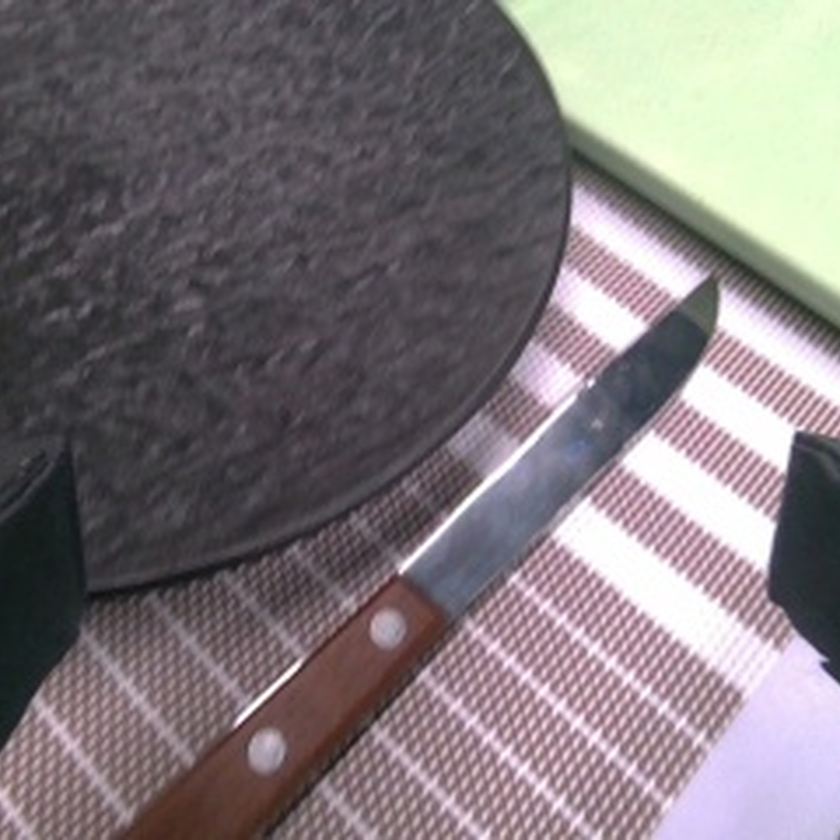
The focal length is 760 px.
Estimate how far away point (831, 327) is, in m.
0.174
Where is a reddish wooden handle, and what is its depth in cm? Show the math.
Position in the image: (250, 775)
Edge pixels: (260, 700), (322, 766)
Span in the image = √((322 - 260)² + (766 - 700)²) = 91 px
Real span ≈ 1.5 cm
Distance = focal length · real span / span in the image = 760 · 1.5 / 91 = 12.5 cm
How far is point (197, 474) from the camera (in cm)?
13.6
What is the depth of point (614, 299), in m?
0.177
